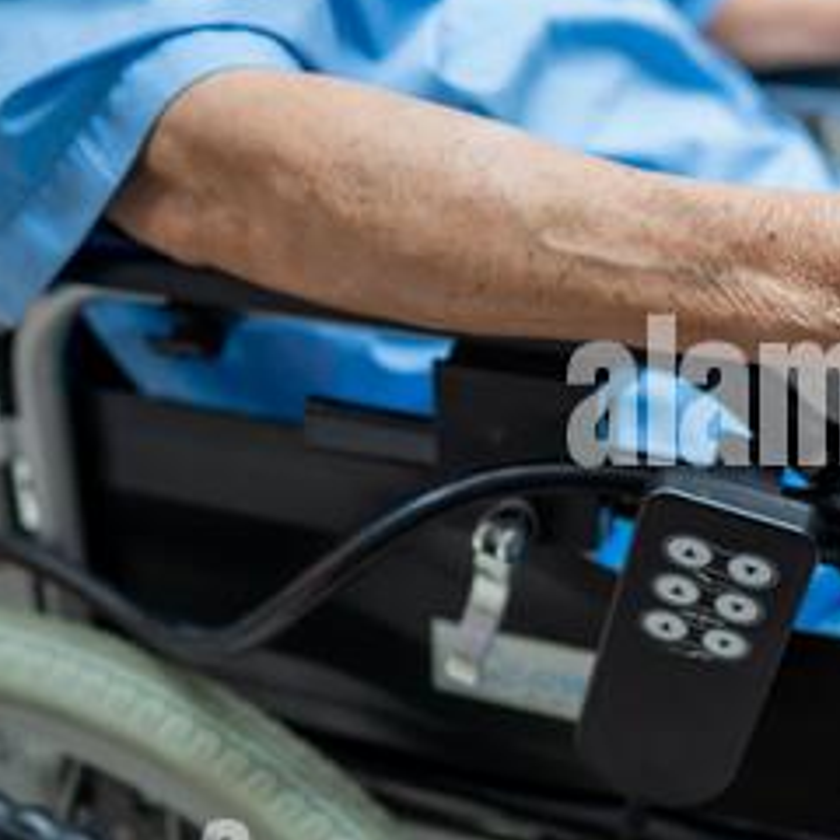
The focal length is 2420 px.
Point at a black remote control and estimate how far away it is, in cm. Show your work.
Pixel: (694, 638)
Opposite edges: (638, 799), (747, 488)
Span in pixels = √((747 - 638)² + (799 - 488)²) = 330 px
Actual span ≈ 12.0 cm
Depth = focal length · actual span / span in pixels = 2420 · 12.0 / 330 = 88.0 cm
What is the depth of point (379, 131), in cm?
86.1
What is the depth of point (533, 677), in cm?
102.3
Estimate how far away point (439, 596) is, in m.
1.03
